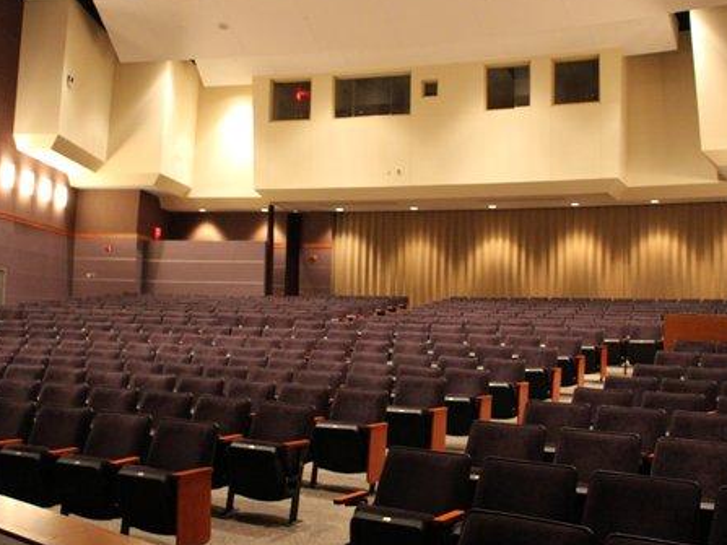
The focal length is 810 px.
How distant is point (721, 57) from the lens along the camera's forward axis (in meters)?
13.3

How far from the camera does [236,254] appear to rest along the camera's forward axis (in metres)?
18.3

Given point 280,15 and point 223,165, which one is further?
point 223,165

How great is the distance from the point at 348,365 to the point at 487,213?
1183 cm

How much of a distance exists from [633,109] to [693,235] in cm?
288

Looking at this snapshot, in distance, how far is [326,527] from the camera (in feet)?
13.7

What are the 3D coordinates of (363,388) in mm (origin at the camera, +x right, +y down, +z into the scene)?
(0, 829, 5842)

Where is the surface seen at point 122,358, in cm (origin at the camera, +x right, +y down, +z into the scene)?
(-219, 78, 743)

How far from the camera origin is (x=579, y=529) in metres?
2.27

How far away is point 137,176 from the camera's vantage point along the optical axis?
16.7 meters

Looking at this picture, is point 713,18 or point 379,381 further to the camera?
point 713,18

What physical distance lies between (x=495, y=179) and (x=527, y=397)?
9.19 metres

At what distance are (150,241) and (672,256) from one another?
11200 mm

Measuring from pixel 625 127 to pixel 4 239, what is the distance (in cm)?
1165

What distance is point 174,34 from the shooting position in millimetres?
15295

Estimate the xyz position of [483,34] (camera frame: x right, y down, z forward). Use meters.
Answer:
(2.11, -4.17, 14.27)

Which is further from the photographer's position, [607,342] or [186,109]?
[186,109]

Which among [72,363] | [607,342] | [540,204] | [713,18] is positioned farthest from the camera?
[540,204]

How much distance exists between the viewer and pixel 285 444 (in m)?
4.27

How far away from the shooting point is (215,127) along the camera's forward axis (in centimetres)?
1829

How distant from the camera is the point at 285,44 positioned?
15236 millimetres

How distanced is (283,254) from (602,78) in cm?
791

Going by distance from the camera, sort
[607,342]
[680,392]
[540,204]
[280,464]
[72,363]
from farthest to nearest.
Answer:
1. [540,204]
2. [607,342]
3. [72,363]
4. [680,392]
5. [280,464]
